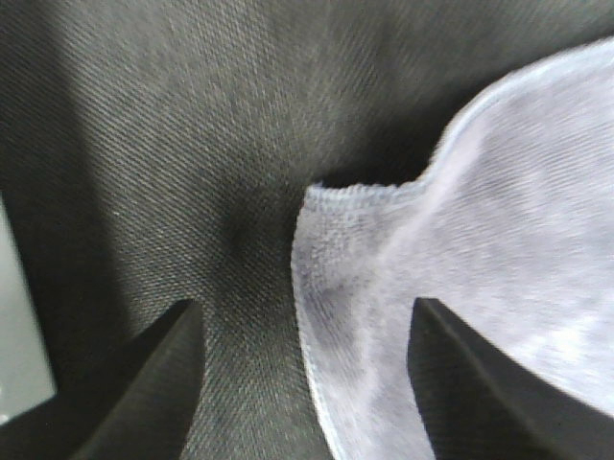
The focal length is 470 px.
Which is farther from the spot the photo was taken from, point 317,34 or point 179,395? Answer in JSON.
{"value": "point 317,34"}
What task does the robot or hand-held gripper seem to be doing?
Probably picking up or folding a cloth
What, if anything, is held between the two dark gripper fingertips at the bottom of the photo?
Nothing is clearly gripped, though the fingertips are over or beside a pale cloth.
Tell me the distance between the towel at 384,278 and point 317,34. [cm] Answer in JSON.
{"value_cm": 7.9}
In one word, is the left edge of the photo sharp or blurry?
Blurry
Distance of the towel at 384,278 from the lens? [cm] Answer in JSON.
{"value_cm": 15.2}
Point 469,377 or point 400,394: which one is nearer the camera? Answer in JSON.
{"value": "point 469,377"}
